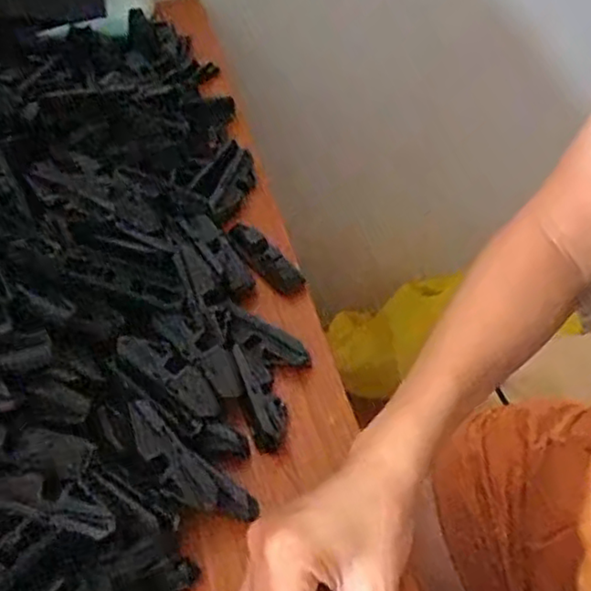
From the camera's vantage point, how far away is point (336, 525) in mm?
294

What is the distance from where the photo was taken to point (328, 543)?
0.289 meters

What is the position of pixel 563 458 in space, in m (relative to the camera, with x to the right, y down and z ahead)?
(0.198, 0.120, 0.487)

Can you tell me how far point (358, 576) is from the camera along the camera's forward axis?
29.0 cm

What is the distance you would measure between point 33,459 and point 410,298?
743mm

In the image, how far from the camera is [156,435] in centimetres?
35.3

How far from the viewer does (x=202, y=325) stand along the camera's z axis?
0.413 m

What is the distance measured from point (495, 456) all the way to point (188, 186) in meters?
0.322

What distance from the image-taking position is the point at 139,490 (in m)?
0.339

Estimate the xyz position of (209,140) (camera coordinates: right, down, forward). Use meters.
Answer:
(-0.071, -0.127, 0.559)

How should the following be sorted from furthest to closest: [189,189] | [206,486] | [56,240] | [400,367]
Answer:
[400,367] → [189,189] → [56,240] → [206,486]

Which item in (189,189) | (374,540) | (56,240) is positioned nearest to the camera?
(374,540)

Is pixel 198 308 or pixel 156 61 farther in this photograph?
pixel 156 61

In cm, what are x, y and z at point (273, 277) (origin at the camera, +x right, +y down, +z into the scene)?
(-1.5, -1.2, 45.6)

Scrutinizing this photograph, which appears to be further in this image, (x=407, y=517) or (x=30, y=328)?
(x=30, y=328)

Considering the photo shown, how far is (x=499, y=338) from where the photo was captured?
0.354 m

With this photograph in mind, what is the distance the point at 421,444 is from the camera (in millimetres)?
321

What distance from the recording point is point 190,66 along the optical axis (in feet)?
1.961

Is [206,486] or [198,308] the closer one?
[206,486]

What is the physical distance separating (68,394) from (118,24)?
17.57 inches

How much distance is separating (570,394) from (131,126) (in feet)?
1.759

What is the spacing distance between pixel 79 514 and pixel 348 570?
13.3cm

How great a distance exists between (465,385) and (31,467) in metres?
0.224
